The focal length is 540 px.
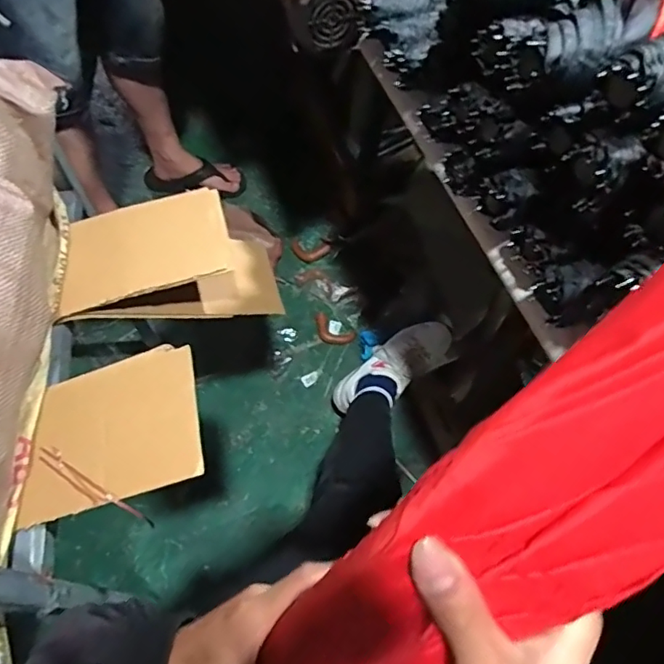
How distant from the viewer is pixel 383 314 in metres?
1.273

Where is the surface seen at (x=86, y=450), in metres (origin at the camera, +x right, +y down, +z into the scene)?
(-0.270, 0.131, 0.591)

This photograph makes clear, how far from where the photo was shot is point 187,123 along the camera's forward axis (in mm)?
1461

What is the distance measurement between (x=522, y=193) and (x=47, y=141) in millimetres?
555

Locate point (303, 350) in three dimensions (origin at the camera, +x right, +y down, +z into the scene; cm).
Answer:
(-6.7, 4.3, 125.1)

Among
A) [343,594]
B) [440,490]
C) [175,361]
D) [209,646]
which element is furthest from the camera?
[175,361]

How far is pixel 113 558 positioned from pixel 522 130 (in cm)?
102.9

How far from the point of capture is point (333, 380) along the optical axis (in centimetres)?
121.4

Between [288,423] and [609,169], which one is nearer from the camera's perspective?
[609,169]

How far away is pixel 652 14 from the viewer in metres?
0.407

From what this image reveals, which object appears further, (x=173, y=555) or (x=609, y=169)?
(x=173, y=555)

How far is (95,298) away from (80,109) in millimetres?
554

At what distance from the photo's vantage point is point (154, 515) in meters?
1.053

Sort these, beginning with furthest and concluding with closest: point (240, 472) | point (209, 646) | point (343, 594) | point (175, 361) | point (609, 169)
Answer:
point (240, 472) → point (175, 361) → point (609, 169) → point (209, 646) → point (343, 594)

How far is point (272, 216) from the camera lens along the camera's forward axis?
55.36 inches

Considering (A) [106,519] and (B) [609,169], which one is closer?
(B) [609,169]

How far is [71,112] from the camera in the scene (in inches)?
39.74

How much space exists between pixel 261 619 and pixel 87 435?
1.178 ft

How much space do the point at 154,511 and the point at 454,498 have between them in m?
0.958

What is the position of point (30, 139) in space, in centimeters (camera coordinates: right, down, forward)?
(-35.4, -22.7, 63.1)

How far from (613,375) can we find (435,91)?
458 millimetres

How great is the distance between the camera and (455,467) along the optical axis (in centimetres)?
22.6

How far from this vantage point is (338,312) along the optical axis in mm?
1297
